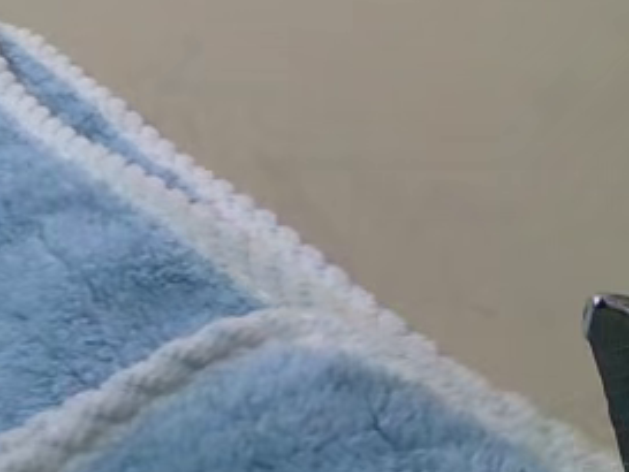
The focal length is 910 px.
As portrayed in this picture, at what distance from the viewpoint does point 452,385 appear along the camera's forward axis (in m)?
0.128

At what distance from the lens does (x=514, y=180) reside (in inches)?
6.93

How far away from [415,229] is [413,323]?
0.98 inches

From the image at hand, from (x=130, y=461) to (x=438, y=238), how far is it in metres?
0.071

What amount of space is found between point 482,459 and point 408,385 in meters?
0.014

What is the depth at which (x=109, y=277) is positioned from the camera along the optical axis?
0.159m

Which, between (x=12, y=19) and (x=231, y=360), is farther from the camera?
(x=12, y=19)

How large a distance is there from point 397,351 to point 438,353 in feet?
0.035

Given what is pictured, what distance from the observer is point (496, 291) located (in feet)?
0.509

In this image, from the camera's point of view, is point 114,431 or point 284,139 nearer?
point 114,431

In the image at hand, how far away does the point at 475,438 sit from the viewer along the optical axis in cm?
12.0

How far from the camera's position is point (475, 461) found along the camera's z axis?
4.65 inches

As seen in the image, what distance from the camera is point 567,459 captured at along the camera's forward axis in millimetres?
115

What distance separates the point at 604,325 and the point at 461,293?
2.13 inches

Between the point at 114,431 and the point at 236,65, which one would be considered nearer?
the point at 114,431

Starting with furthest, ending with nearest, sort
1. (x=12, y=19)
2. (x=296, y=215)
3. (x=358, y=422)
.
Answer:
(x=12, y=19) → (x=296, y=215) → (x=358, y=422)

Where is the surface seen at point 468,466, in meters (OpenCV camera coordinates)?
(0.019, 0.029, 0.118)

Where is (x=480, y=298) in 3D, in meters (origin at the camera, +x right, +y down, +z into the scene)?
(0.027, 0.010, 0.154)

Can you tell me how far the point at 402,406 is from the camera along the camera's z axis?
0.407 feet

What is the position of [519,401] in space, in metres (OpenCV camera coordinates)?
(0.026, 0.022, 0.122)

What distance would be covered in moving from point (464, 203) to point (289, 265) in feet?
0.119

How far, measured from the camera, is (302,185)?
0.605ft

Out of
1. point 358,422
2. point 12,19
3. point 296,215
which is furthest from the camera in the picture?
point 12,19
